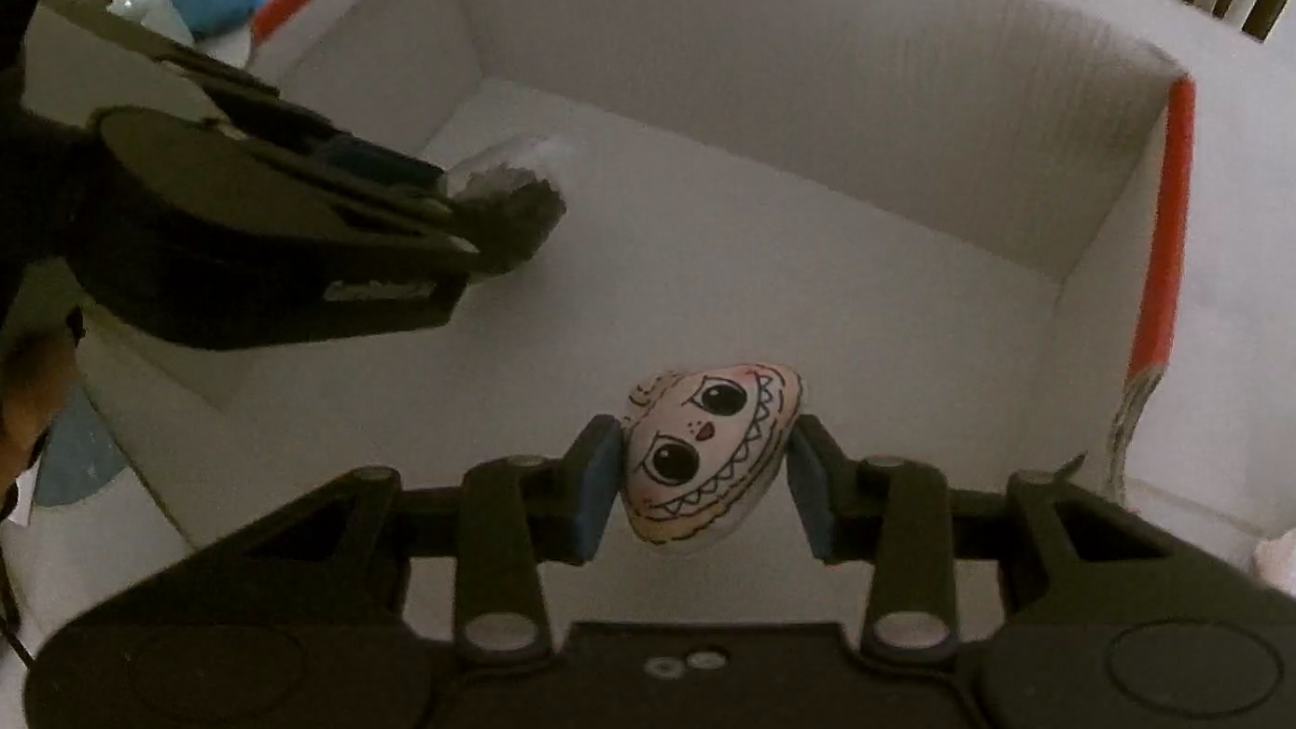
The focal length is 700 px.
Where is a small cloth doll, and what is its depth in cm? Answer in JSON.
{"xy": [704, 439], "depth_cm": 13.2}
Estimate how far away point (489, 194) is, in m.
0.201
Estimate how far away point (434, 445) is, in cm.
21.7
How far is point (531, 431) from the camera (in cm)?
21.8
